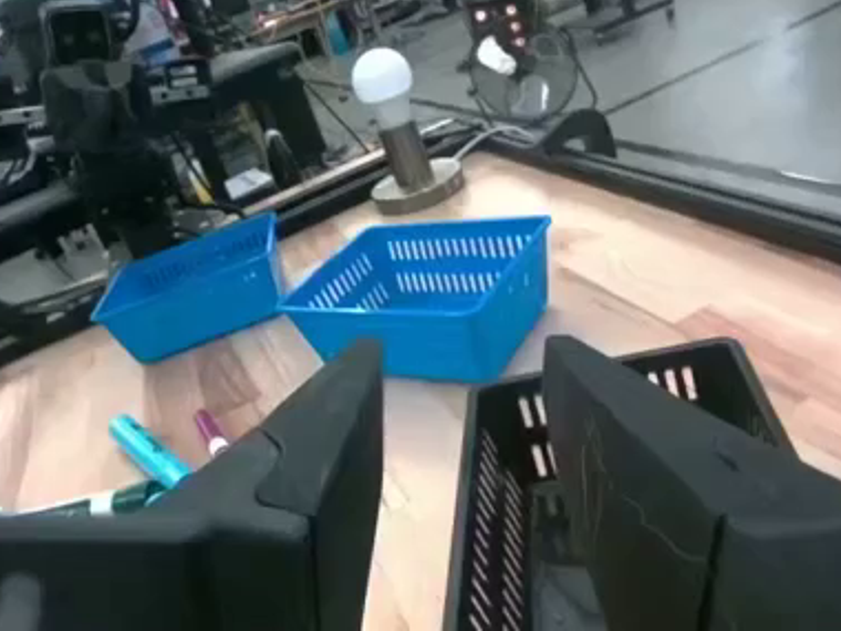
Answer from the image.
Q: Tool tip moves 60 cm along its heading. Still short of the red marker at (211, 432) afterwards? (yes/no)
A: No
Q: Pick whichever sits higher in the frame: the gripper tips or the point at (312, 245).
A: The point at (312, 245) is higher in the frame.
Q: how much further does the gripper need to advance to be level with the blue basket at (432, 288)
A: Approx. 37.4 cm.
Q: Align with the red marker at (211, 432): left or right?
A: The red marker at (211, 432)? left.
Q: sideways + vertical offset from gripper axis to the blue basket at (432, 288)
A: Go 1.6 cm to the right and 16.1 cm down.
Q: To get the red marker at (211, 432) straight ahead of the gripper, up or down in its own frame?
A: In the gripper's frame, pointing straight at the red marker at (211, 432) requires the gripper to move down.
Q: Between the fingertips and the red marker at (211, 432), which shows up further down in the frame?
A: In the frame, the red marker at (211, 432) appears further down.
